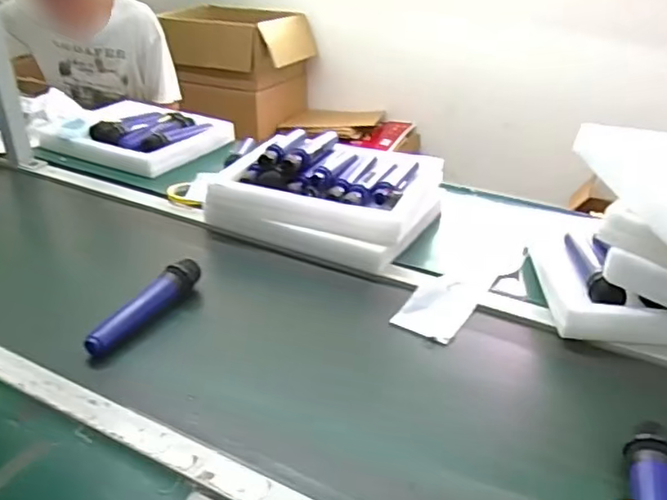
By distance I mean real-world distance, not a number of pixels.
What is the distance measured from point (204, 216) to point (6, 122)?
524mm

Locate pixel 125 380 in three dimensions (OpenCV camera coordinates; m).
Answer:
(-0.253, 0.159, 0.731)

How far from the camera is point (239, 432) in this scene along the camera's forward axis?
2.161ft

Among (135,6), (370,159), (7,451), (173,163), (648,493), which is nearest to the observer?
(648,493)

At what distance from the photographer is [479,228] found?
1129mm

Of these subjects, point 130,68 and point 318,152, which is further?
point 130,68

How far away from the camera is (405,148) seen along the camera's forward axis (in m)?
2.618

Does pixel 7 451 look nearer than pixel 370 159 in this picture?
Yes

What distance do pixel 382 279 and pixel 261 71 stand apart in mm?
1851

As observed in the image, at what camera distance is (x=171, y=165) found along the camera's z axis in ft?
4.245

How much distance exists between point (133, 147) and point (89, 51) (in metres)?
0.619

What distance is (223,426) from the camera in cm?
66.6

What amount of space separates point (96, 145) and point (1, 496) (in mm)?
869

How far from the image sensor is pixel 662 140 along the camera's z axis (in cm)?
93.6

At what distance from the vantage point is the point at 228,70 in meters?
2.471

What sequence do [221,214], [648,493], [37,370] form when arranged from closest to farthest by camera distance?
[648,493] < [37,370] < [221,214]

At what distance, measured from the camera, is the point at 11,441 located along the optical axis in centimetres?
64.0

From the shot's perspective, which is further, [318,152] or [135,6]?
[135,6]

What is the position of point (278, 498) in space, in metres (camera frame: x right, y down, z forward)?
(-0.053, 0.242, 0.580)

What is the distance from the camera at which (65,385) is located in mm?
714

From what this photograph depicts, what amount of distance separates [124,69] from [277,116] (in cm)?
98.7

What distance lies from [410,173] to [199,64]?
5.285 ft

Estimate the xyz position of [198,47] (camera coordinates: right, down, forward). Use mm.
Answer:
(-541, -810, 2398)
